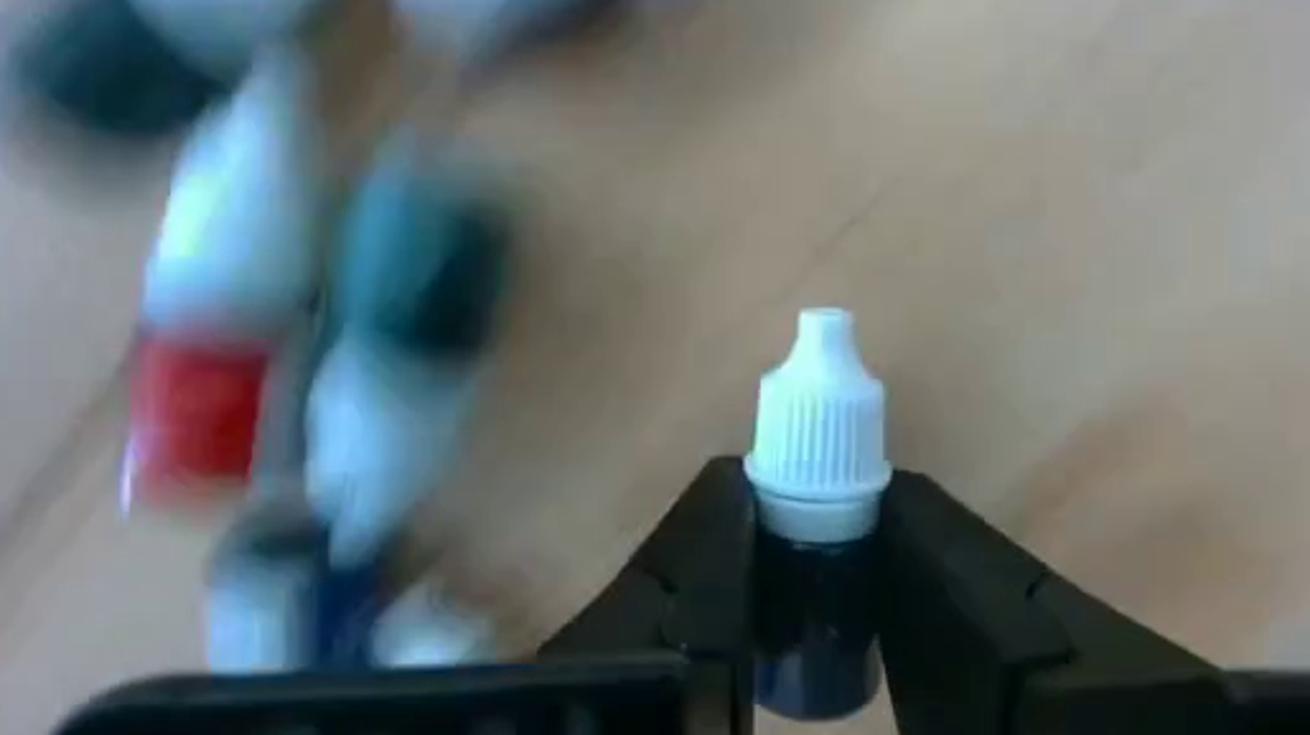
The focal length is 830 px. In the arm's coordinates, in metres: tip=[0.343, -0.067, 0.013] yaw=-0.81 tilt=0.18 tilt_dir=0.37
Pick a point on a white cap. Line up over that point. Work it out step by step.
White cap: pixel (817, 428)
Spot straight below the gripper: (823, 502)
Offset right in the picture ~ -0.003 m
Offset up in the picture ~ 0.014 m
Picture right, in the arm's axes = (cos(yaw), sin(yaw)) = (cos(-0.81), sin(-0.81)) = (0.689, -0.724)
Picture up, in the arm's axes = (-sin(yaw), cos(yaw)) = (0.724, 0.689)
Move = offset right * picture right + offset up * picture up = -0.003 * (0.689, -0.724) + 0.014 * (0.724, 0.689) = (0.008, 0.012) m
New position = tip + move = (0.343, -0.067) + (0.008, 0.012) = (0.351, -0.055) m
Distance to move = sqrt(0.008**2 + 0.012**2) = 0.014 m
Lined up before moving (within 0.02 m)? 0.014 < 0.02, so yes
